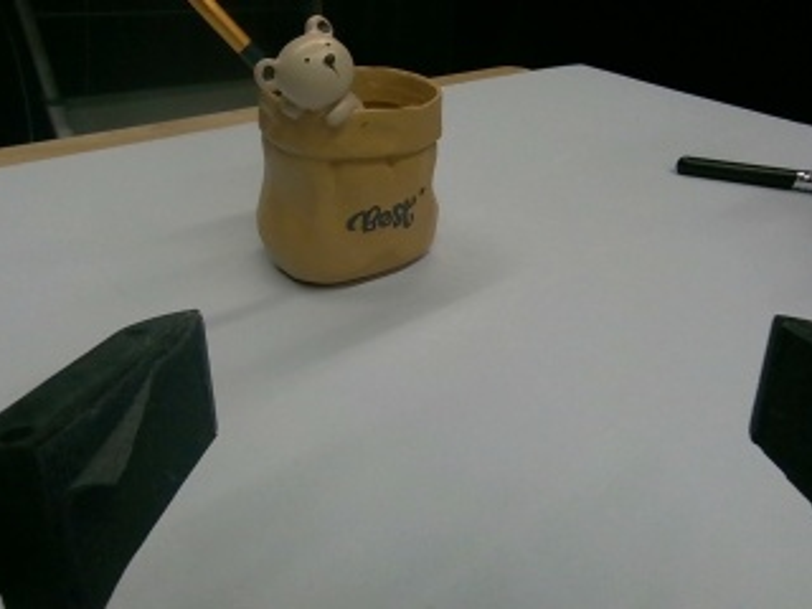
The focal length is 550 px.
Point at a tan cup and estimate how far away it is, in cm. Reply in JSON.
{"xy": [346, 199], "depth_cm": 22.3}
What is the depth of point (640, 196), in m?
0.350
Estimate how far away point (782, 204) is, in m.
0.351
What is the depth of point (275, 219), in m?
0.237
